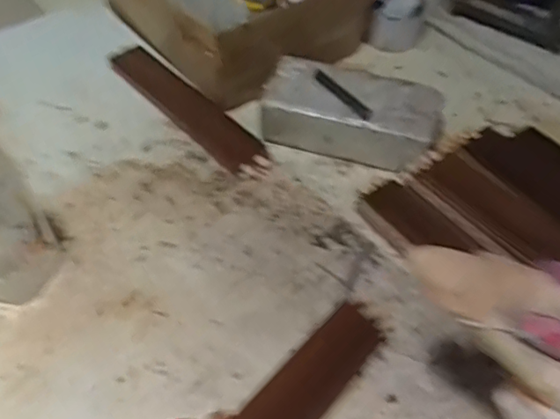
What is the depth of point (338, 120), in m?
0.649
